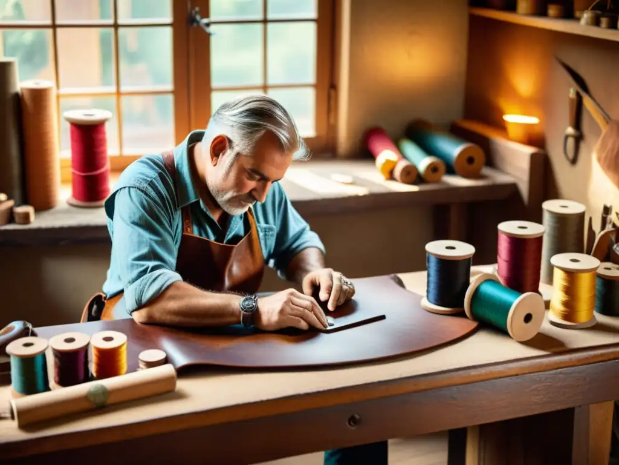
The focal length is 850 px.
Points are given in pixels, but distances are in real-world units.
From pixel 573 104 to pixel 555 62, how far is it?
286mm

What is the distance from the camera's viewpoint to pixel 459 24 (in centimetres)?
459

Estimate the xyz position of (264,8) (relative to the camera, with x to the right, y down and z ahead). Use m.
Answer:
(-0.23, -1.14, 4.32)

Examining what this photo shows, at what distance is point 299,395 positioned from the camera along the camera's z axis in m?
2.36

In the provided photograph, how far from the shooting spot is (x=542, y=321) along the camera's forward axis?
2.79 meters

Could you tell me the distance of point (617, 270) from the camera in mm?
3010

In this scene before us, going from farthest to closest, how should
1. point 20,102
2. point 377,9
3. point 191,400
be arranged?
point 377,9 > point 20,102 > point 191,400

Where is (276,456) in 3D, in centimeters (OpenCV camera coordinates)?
(-9, 63, 240)

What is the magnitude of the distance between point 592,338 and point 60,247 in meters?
2.35

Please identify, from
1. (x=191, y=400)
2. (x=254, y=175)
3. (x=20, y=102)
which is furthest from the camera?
(x=20, y=102)

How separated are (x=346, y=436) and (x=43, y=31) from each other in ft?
8.55

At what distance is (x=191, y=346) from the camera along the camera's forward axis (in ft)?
8.45

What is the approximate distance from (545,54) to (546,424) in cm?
198

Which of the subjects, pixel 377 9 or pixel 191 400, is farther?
pixel 377 9

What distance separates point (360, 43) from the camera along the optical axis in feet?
14.5

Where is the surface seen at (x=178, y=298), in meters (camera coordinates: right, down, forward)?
(-0.42, 0.21, 2.70)

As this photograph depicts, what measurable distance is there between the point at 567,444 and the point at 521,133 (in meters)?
1.85

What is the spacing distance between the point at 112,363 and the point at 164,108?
2.31 m

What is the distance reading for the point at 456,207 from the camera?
436 centimetres

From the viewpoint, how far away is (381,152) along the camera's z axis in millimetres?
4328

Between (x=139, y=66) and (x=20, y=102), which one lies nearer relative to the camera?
(x=20, y=102)

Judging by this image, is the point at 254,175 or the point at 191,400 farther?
the point at 254,175

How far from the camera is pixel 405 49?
4.52 meters
